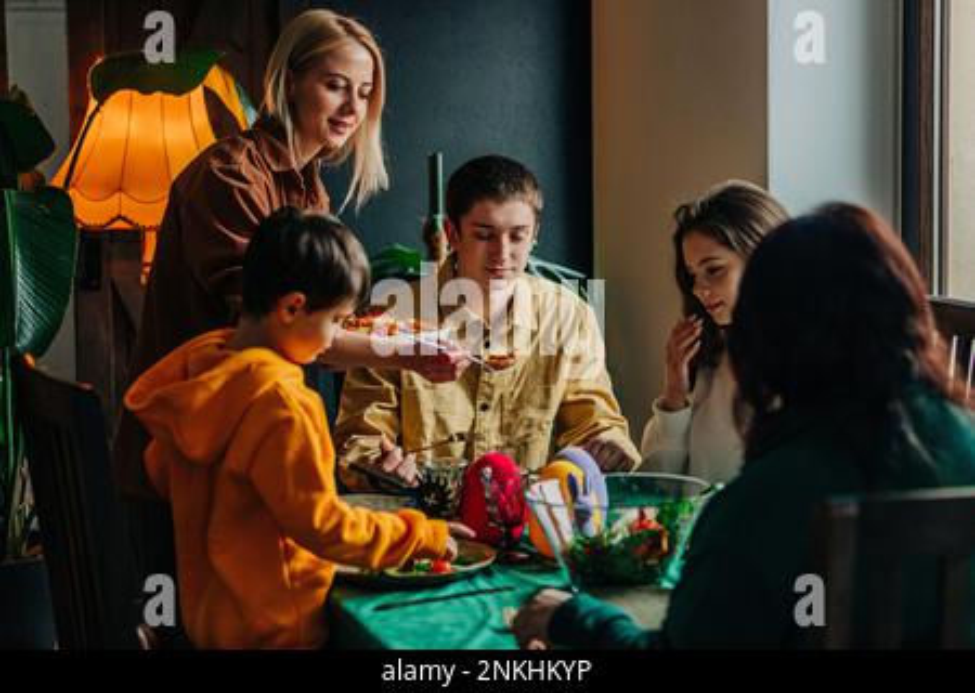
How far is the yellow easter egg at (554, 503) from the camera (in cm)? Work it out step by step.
Opposite edges: (558, 459), (543, 556)
Physical size ≈ 12.7 cm
Apparent size = √((558 - 543)² + (556 - 459)²) = 98 px
Focal length ≈ 1500 px
Distance from the camera = focal length × physical size / apparent size = 1500 × 12.7 / 98 = 194.4 cm
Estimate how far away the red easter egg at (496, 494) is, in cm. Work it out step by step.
Opposite edges: (492, 451), (493, 547)
Physical size ≈ 13.0 cm
Apparent size = √((493 - 492)² + (547 - 451)²) = 96 px
Distance from the camera = focal length × physical size / apparent size = 1500 × 13.0 / 96 = 203.1 cm
